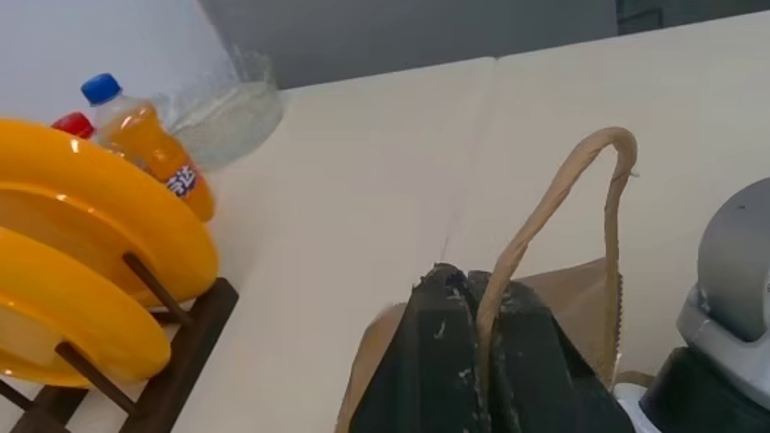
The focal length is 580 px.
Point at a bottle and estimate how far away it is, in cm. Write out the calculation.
Location: (128, 126)
Edge pixels: (81, 89), (207, 185)
Apparent size = sqrt((207 - 81)**2 + (185 - 89)**2) = 158 px
Physical size ~ 13.2 cm
Distance from the camera = focal length * physical size / apparent size = 580 * 13.2 / 158 = 48.5 cm
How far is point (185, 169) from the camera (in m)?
0.53
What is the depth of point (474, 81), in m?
0.61
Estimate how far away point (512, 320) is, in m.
0.07
